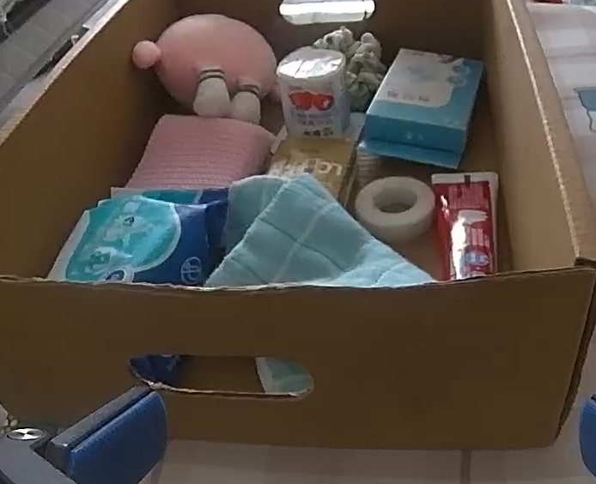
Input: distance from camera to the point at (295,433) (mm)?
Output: ~270 mm
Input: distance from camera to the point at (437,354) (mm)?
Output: ~219 mm
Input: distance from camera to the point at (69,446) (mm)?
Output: ~101 mm
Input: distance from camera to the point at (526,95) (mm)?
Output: ~289 mm
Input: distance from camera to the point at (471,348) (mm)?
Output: ~215 mm
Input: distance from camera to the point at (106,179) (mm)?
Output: ~407 mm
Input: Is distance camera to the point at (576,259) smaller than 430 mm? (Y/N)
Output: Y
